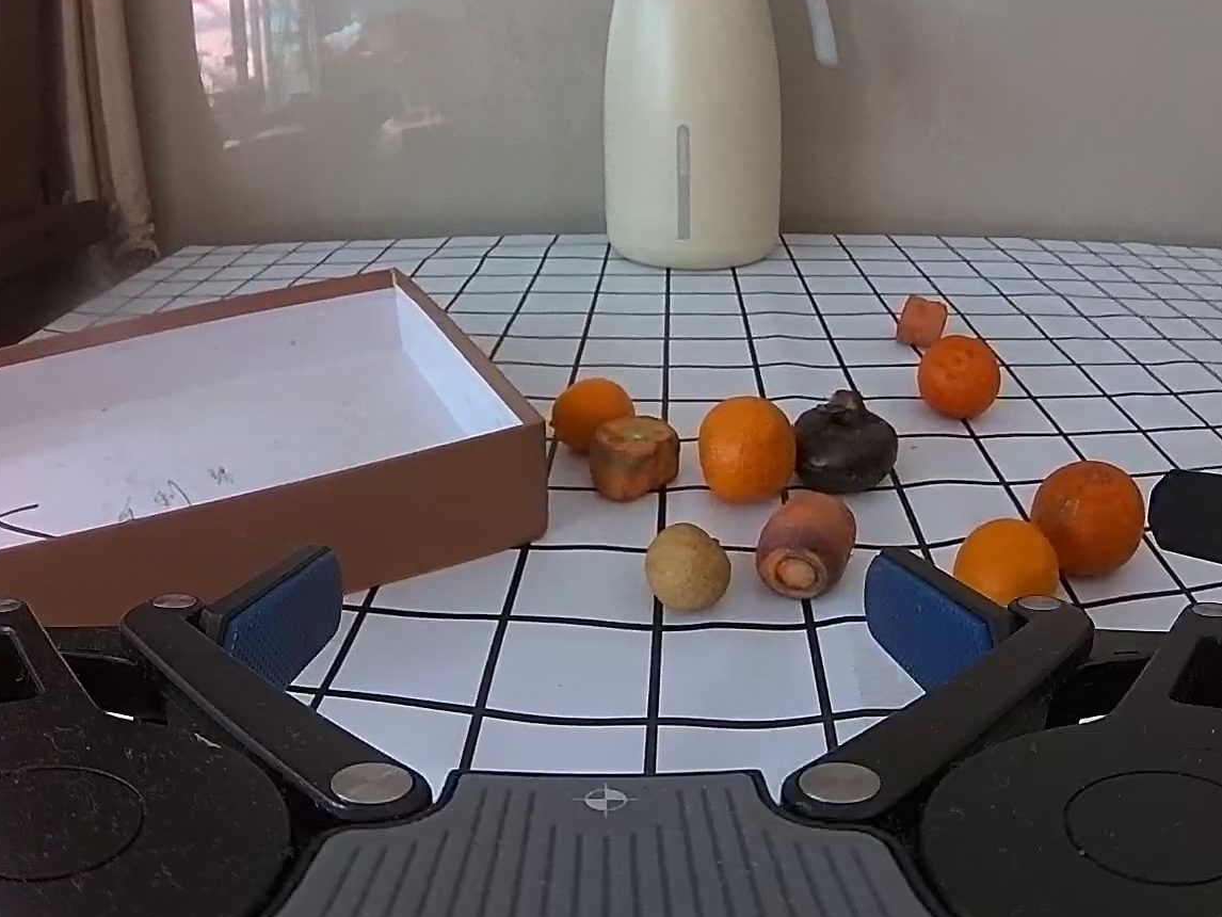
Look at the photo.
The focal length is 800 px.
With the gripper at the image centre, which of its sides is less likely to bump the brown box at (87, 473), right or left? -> right
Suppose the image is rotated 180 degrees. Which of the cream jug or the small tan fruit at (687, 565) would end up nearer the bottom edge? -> the cream jug
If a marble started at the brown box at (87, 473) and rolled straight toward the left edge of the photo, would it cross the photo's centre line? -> no
